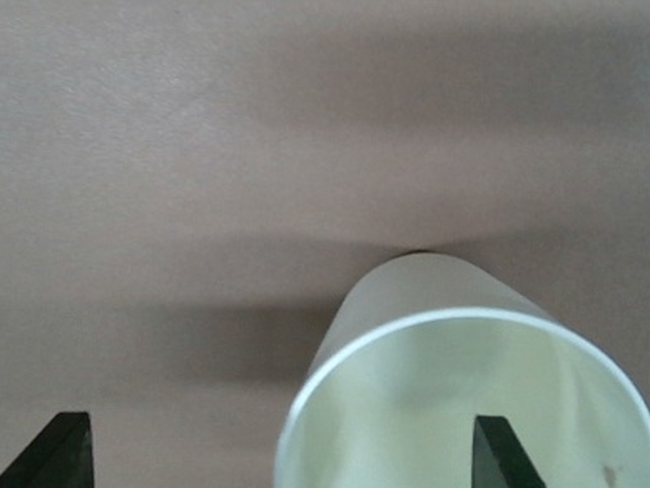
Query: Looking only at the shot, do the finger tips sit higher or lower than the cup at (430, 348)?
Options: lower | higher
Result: lower
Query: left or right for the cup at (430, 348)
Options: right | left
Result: right
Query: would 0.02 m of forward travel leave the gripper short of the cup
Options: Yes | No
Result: Yes
